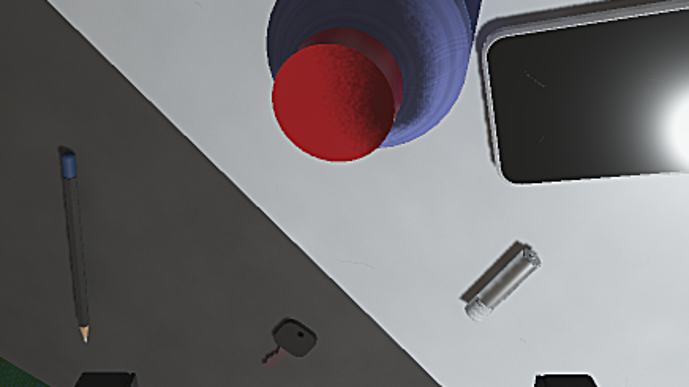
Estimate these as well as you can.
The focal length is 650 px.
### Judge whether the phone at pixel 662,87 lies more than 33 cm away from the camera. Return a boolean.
false

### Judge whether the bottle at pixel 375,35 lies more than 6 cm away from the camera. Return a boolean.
true

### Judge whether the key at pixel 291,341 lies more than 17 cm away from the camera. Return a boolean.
true

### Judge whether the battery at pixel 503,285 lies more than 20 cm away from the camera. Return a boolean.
true

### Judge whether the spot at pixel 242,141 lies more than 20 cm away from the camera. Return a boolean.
true

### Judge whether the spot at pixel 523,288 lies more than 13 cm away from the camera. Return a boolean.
true

